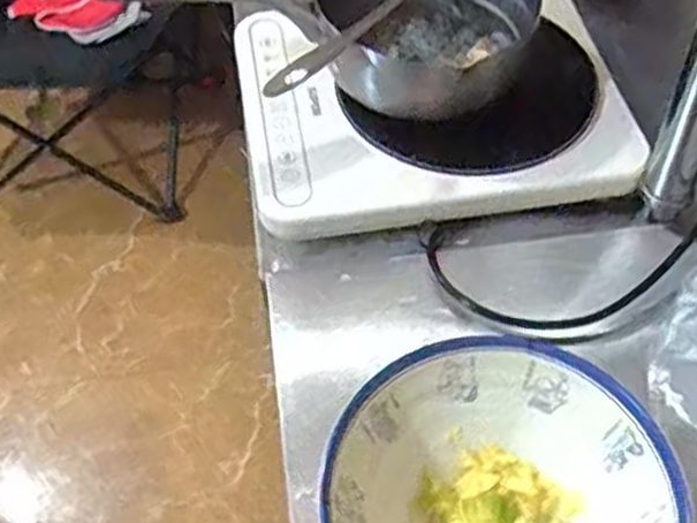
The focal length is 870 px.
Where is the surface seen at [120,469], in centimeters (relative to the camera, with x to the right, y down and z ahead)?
(-34.2, 31.1, 131.3)

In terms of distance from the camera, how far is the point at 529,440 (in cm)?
54.1

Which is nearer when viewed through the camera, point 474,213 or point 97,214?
point 474,213

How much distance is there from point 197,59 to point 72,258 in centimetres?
43.0

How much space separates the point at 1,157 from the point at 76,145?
0.440 ft

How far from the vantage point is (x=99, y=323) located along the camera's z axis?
142.3 cm

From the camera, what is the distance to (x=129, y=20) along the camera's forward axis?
1402 millimetres

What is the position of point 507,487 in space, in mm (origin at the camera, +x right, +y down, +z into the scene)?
(97, 138, 534)

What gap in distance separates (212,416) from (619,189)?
0.861 metres

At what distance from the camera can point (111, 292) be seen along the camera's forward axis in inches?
57.36

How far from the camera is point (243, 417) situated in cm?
136.4

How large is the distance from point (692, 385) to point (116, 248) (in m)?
1.129

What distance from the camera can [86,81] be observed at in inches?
59.79

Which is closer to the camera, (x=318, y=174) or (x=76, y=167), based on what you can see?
(x=318, y=174)

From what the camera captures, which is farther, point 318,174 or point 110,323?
point 110,323

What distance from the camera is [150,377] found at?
4.559 ft

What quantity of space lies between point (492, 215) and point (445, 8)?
187 mm

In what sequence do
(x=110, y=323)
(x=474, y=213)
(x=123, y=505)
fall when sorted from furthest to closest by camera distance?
(x=110, y=323) → (x=123, y=505) → (x=474, y=213)

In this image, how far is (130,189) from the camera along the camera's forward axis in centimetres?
158.7

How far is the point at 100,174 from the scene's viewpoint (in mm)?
1587

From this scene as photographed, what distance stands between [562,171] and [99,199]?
3.597 feet

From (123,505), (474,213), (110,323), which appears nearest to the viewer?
(474,213)

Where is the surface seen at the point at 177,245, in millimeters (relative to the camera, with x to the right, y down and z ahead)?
(-297, -27, 1511)
